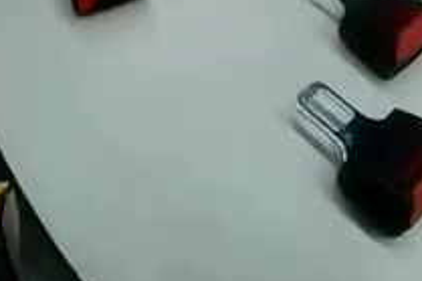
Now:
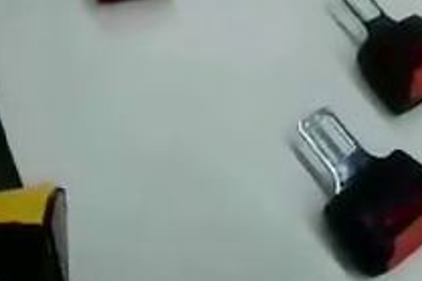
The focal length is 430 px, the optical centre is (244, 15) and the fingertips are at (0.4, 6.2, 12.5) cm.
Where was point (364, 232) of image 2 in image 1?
[382, 191]
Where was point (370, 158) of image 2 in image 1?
[370, 122]
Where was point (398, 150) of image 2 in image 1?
[396, 109]
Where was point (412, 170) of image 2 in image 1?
[414, 126]
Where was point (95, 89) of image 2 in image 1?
[88, 99]
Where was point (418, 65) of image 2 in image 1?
[400, 29]
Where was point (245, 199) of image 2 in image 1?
[256, 180]
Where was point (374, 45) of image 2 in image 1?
[353, 17]
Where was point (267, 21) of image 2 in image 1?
[245, 10]
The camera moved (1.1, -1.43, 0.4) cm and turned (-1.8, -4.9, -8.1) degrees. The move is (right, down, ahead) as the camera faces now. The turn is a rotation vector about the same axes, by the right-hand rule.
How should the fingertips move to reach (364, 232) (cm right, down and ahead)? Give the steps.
In image 1: (382, 191)
Lens distortion: too large to triangulate
Depth: about 17.4 cm
Right of the camera: about 5.5 cm
Down from the camera: about 9.9 cm
Offset = (right, down, depth) - fingertips = (5.5, 9.9, 17.4) - (0.4, 6.2, 12.5) = (5.1, 3.7, 4.9) cm
Between the fingers? no
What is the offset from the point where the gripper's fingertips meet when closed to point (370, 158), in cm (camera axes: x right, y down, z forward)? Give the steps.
In image 1: (370, 122)
Lens distortion: too large to triangulate
Depth: about 21.0 cm
Right of the camera: about 6.6 cm
Down from the camera: about 7.5 cm
Offset = (right, down, depth) - fingertips = (6.6, 7.5, 21.0) - (0.4, 6.2, 12.5) = (6.2, 1.3, 8.5) cm
Between the fingers? no
